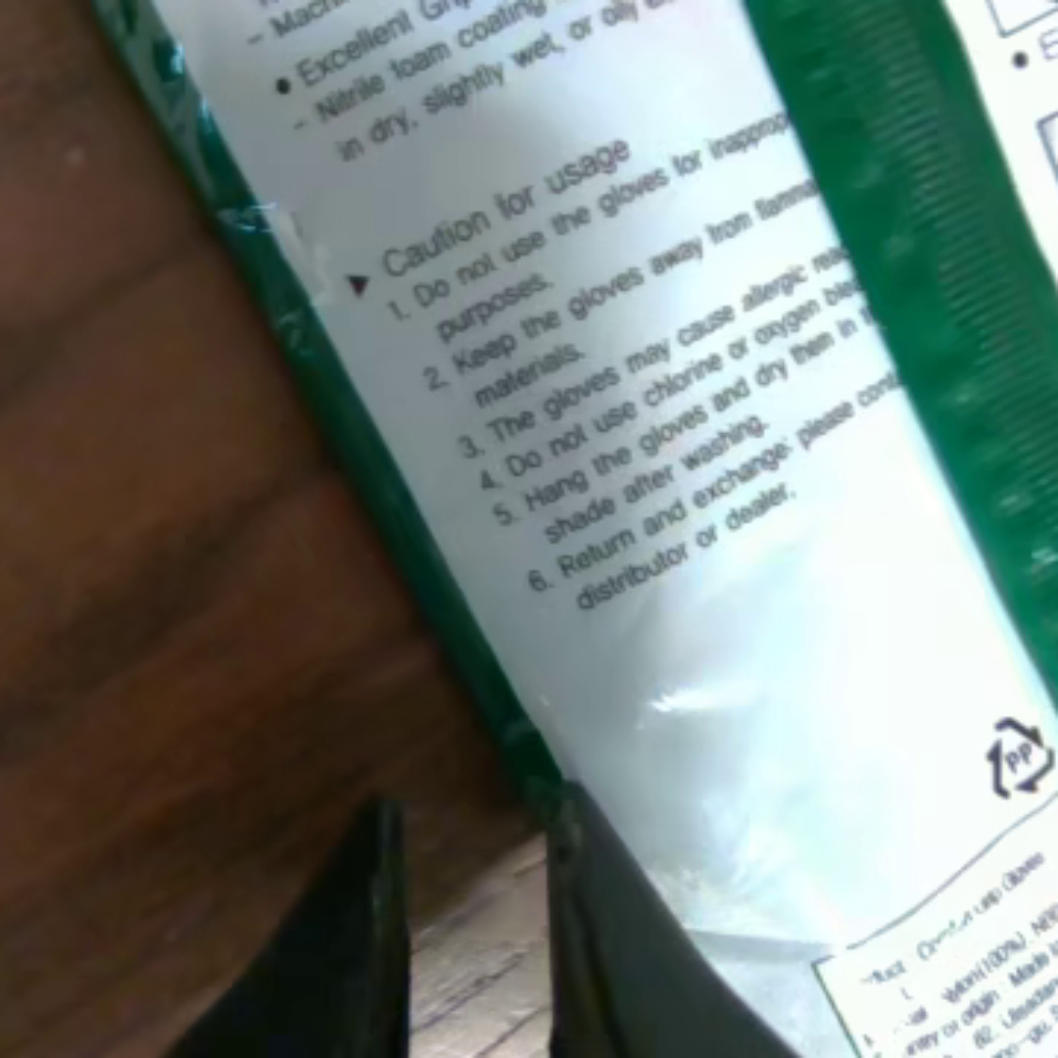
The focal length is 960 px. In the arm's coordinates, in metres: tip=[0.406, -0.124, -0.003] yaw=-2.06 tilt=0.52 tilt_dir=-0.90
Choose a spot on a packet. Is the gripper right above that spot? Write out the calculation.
Packet: pixel (889, 562)
Spot straight below the gripper: (443, 856)
Gap right in the image ≈ 0.047 m
Gap up in the image ≈ 0.031 m
Image right, in the arm's axes = (cos(yaw), sin(yaw)) = (cos(-2.06), sin(-2.06)) = (-0.470, -0.883)
Image up, in the arm's axes = (-sin(yaw), cos(yaw)) = (0.883, -0.470)
Move = gap right × image right + gap up × image up = 0.047 × (-0.470, -0.883) + 0.031 × (0.883, -0.470) = (0.005, -0.056) m
Target = tip + move = (0.406, -0.124) + (0.005, -0.056) = (0.411, -0.180) m
Distance to move = √(0.005² + (-0.056)²) = 0.056 m
Lined up (within 0.02 m)? 0.056 ≥ 0.02, so no
